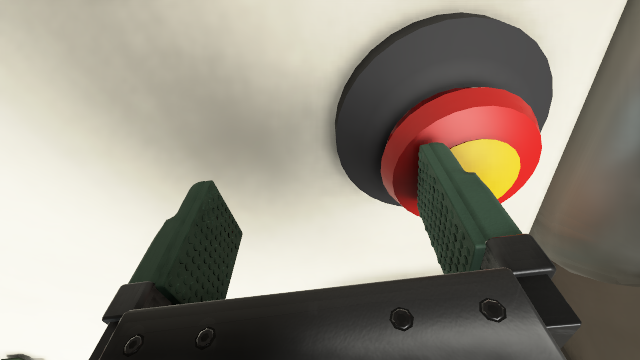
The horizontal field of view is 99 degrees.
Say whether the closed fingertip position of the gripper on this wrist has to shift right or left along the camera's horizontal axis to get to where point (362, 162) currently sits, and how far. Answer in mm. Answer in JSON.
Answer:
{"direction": "right", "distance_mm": 25}

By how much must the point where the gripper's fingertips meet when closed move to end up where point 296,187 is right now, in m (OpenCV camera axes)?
(-0.018, -0.001, 0.075)

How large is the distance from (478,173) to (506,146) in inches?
0.60

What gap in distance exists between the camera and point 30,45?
0.476ft

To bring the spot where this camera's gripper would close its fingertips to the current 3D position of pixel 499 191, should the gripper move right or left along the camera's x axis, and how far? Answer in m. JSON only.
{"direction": "right", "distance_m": 0.083}

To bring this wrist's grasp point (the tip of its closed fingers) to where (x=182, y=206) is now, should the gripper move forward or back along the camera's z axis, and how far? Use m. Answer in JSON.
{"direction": "back", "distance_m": 0.019}

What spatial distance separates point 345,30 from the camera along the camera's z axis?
14.1 centimetres

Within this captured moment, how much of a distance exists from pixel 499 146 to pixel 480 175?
14 millimetres

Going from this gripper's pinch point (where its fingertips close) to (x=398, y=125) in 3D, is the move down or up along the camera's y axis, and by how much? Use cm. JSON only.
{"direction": "up", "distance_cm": 3.3}

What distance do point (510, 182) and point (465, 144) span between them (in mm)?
33

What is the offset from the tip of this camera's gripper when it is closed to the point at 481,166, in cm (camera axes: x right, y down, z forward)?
(7.0, -1.3, -1.2)

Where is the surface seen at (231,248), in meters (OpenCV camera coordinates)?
(-0.042, 0.033, 0.132)

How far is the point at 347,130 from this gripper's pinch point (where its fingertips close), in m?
0.05

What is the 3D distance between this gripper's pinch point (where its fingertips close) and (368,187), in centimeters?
5.9

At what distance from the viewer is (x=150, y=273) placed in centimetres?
8.8

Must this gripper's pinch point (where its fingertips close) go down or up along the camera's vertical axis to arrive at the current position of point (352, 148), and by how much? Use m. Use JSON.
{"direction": "up", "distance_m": 0.025}

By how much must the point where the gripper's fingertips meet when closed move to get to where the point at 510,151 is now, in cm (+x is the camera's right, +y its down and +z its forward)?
(8.1, -1.9, -1.3)

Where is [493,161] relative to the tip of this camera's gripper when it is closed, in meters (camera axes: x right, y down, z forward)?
(0.074, -0.015, -0.013)

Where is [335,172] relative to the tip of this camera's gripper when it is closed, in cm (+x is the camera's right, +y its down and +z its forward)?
(1.1, -1.2, 6.7)

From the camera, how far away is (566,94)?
6.39 inches
